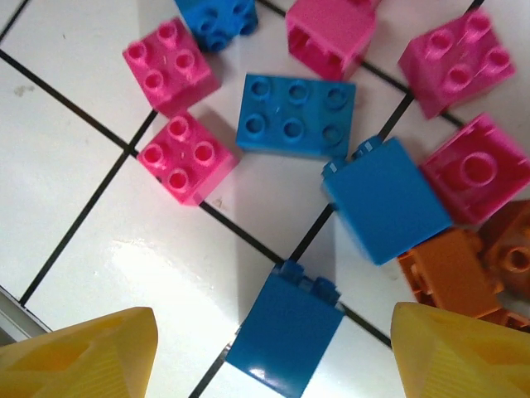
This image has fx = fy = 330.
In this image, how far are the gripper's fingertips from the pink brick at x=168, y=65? approx. 4.7 inches
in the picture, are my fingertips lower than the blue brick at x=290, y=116 yep
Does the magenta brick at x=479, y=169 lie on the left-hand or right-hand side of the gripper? right
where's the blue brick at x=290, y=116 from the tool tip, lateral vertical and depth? 0.3 inches to the right / 1.7 inches up / 2.9 inches forward
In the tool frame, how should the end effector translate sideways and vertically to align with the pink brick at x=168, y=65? 1.8 inches to the left / 2.4 inches up
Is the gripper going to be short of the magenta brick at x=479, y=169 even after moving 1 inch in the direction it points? yep
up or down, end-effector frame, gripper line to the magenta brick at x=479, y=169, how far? 1.0 inches up
